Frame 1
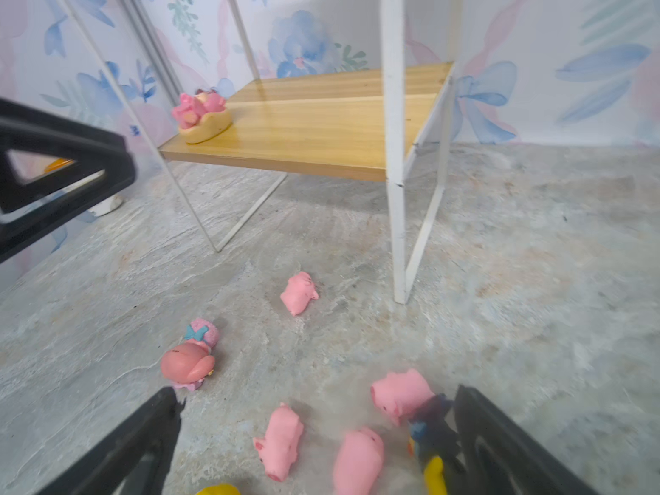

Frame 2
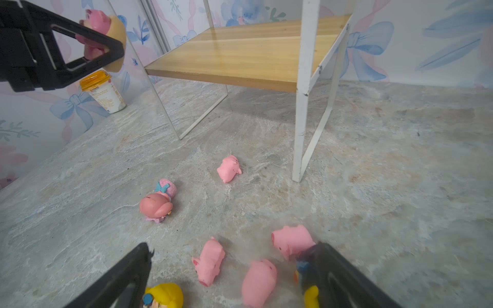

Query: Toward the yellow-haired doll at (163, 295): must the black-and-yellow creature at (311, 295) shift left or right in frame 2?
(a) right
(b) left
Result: (b) left
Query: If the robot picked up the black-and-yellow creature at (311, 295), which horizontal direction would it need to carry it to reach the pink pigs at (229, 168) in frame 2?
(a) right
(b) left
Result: (b) left
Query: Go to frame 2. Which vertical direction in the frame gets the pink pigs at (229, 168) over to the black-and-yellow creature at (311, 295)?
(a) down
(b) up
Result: (a) down
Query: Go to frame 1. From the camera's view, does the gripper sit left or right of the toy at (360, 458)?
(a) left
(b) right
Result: (a) left
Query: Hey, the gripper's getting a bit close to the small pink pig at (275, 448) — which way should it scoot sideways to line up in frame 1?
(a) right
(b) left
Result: (b) left
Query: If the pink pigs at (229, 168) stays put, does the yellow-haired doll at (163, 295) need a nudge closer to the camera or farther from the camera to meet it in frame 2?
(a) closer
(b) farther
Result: (b) farther
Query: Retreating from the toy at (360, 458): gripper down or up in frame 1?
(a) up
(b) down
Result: (a) up
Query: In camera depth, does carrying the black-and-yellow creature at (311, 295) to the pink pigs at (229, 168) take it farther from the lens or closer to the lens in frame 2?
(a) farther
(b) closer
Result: (a) farther
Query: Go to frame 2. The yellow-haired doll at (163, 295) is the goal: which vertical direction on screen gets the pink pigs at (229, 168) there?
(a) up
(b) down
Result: (b) down
